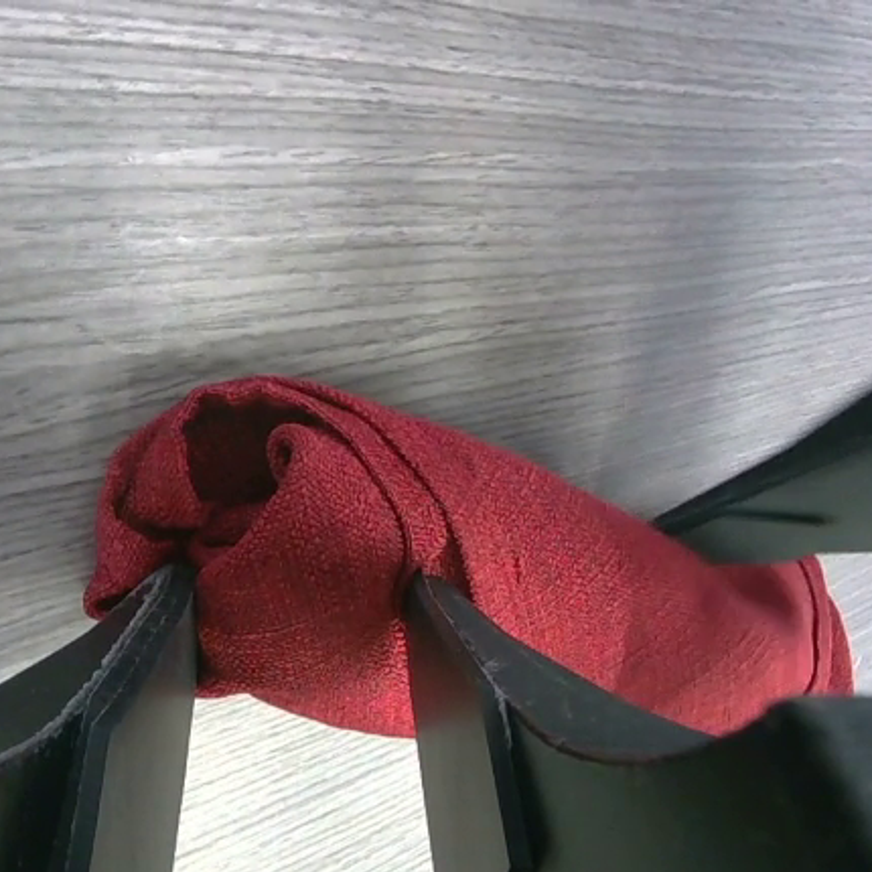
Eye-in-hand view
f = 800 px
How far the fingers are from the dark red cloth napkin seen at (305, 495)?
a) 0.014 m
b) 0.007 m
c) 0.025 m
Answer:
c
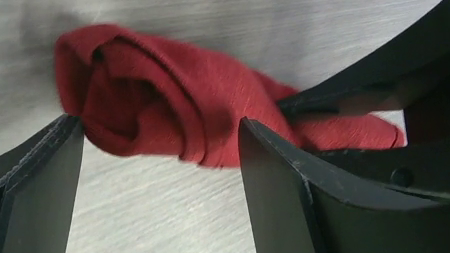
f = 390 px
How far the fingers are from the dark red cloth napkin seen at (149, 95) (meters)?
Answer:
0.012 m
